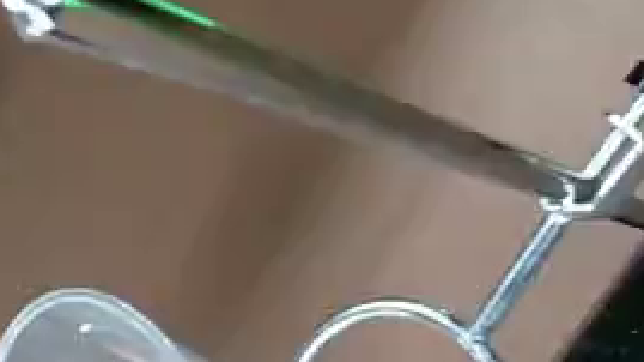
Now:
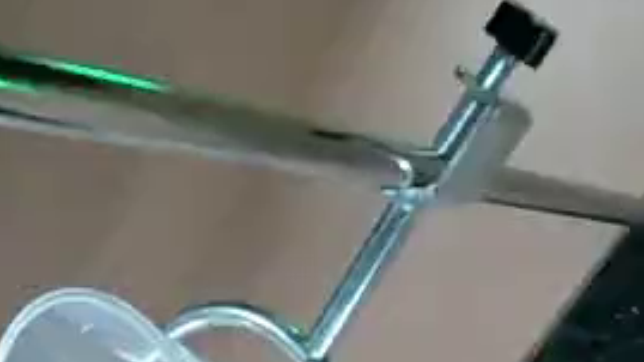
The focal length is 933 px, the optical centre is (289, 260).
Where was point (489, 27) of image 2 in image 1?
[629, 78]
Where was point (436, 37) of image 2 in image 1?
[460, 79]
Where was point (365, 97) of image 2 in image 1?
hidden
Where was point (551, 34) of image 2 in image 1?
out of view
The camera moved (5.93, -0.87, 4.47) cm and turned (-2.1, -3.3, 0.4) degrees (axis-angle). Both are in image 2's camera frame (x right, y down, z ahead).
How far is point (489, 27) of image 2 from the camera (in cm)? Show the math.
In image 1: (629, 78)
Lens distortion: small
With the camera's turn undone = (629, 78) rotated by (2.1, 3.3, -0.4) degrees = (693, 35)
Parallax in x = 693 - 489 = 204 px
Pixels from centre = 693 - 289 = 404 px
Depth = (focal length * move right - pixels from centre * move ahead) / parallax = (933 * 5.93 - 404 * 4.47) / 204 = (5532.69 - 1805.88) / 204 = 3726.81 / 204 = 18.3 cm
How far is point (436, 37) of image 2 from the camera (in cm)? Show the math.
In image 1: (460, 79)
Lens distortion: small
With the camera's turn undone = (460, 79) rotated by (2.1, 3.3, -0.4) degrees = (516, 39)
Parallax in x = 516 - 436 = 80 px
Pixels from centre = 516 - 289 = 227 px
Depth = (focal length * move right - pixels from centre * move ahead) / parallax = (933 * 5.93 - 227 * 4.47) / 80 = (5532.69 - 1014.69) / 80 = 4518 / 80 = 56.5 cm
